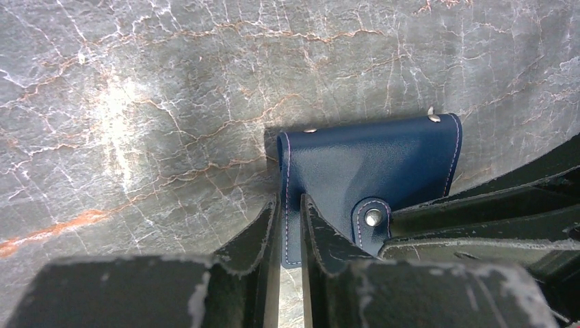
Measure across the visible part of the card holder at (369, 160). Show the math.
Real size ≈ 7.1 cm
Edges: (363, 124), (378, 250)
Size in the image = √((378 - 363)² + (250 - 124)²) = 127 px
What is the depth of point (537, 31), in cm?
19.1
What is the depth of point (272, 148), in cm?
14.7
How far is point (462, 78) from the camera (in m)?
0.179
